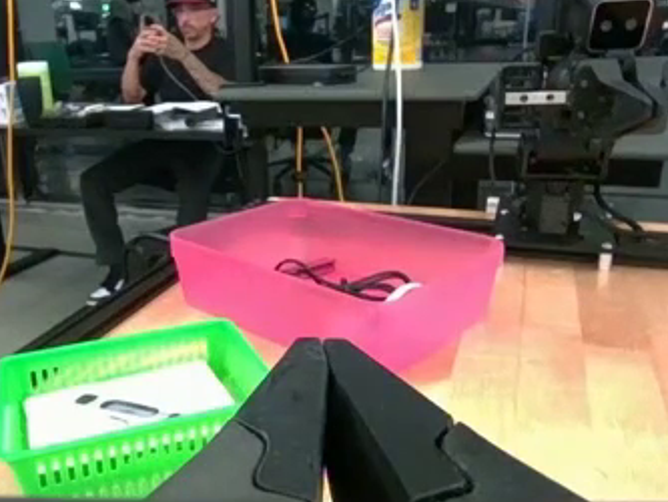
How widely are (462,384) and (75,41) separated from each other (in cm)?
382.3

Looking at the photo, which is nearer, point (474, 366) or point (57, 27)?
point (474, 366)

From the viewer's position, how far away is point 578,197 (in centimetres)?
72.8

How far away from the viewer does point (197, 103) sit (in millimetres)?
2279

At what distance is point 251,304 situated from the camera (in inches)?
21.17

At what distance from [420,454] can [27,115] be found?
8.109 feet

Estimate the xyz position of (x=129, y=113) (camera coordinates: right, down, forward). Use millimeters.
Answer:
(-703, -471, 2160)

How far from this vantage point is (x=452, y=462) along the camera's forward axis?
6.6 centimetres

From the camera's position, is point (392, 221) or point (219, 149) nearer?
point (392, 221)

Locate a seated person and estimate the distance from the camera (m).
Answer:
(179, 71), 2.599 m

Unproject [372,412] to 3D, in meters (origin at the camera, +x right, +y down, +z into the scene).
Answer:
(0.004, 0.020, 0.081)

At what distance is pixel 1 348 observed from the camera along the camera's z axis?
2.258 metres

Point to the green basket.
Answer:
(129,414)

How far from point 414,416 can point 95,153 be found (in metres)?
3.376

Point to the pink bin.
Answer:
[340,280]

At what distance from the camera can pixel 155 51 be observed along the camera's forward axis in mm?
2581

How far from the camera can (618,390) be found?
0.478m

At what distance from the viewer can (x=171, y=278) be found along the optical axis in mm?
660

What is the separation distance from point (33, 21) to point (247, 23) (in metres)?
3.176

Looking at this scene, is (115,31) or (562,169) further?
(115,31)
